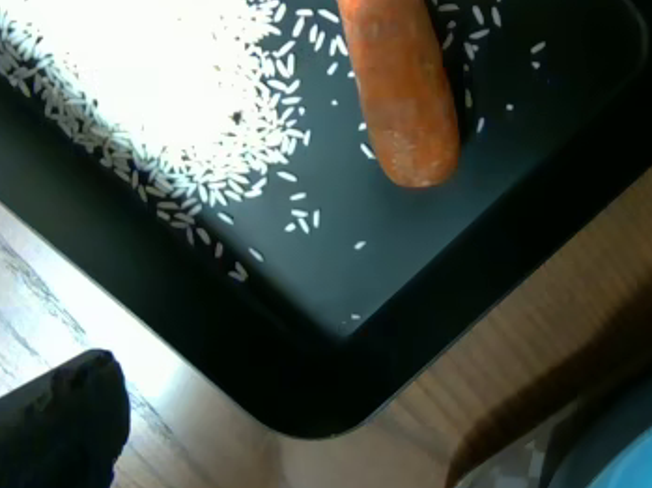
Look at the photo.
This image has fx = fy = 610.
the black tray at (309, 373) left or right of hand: left
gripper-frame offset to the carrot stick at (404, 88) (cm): right by 0.1 / up by 1.3 / forward by 10.2
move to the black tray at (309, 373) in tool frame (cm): left by 3.3 / down by 8.9 / forward by 9.1
